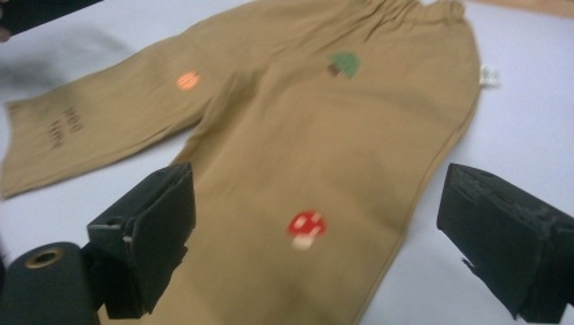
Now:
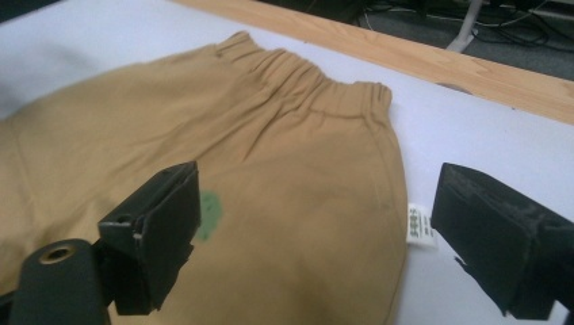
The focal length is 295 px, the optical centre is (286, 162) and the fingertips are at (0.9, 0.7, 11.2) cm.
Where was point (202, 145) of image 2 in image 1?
[329, 38]
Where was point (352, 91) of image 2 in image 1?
[435, 6]
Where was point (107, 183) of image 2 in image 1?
[269, 59]
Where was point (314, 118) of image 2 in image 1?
[406, 25]
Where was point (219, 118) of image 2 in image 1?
[340, 24]
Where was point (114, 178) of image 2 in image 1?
[272, 57]
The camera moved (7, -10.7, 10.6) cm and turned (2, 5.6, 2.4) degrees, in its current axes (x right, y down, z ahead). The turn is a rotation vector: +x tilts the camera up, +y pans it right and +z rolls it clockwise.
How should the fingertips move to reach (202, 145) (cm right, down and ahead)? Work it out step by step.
In image 1: (329, 38)
Lens distortion: small
Corrected for the turn = (329, 38) rotated by (-2, -5.6, -2.4) degrees = (295, 50)
Shift in y = 50 − 145 = -95 px
Pixels from centre = 50 − 162 = -112 px
Depth = (focal length × move down − pixels from centre × move ahead) ÷ shift = (295 × (-10.7) − (-112) × 10.6) ÷ (-95) = (-3156.5 − (-1187.2)) ÷ (-95) = -1969.3 ÷ (-95) = 20.7 cm
Right of the camera = (x − centre x) × depth ÷ focal length = (202 − 286) × 20.7 ÷ 295 = -5.9 cm
Down from the camera = (y − centre y) × depth ÷ focal length = (145 − 162) × 20.7 ÷ 295 = -1.2 cm
Offset = (right, down, depth) − fingertips = (-5.9, -1.2, 20.7) − (0.9, 0.7, 11.2) = (-6.8, -1.9, 9.5) cm
Would the fingertips close on that exact spot? no
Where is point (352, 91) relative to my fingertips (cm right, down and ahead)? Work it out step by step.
In image 1: (435, 6)
Lens distortion: small
Corrected for the turn = (435, 6) rotated by (-2, -5.6, -2.4) degrees = (392, 20)
Shift in y = 20 − 91 = -71 px
Pixels from centre = 20 − 162 = -142 px
Depth = (focal length × move down − pixels from centre × move ahead) ÷ shift = (295 × (-10.7) − (-142) × 10.6) ÷ (-71) = (-3156.5 − (-1505.2)) ÷ (-71) = -1651.3 ÷ (-71) = 23.3 cm
Right of the camera = (x − centre x) × depth ÷ focal length = (352 − 286) × 23.3 ÷ 295 = 5.2 cm
Down from the camera = (y − centre y) × depth ÷ focal length = (91 − 162) × 23.3 ÷ 295 = -5.6 cm
Offset = (right, down, depth) − fingertips = (5.2, -5.6, 23.3) − (0.9, 0.7, 11.2) = (4.3, -6.3, 12.1) cm
Would the fingertips close on that exact spot? no
